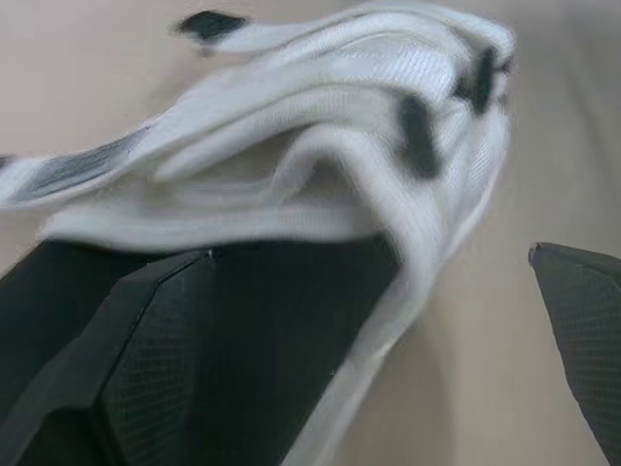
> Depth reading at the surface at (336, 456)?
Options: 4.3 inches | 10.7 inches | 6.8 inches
4.3 inches
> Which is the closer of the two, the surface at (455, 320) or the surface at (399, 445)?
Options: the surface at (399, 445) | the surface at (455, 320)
the surface at (399, 445)
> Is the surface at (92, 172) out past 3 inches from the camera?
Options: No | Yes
Yes
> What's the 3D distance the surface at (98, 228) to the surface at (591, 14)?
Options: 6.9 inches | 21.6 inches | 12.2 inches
12.2 inches
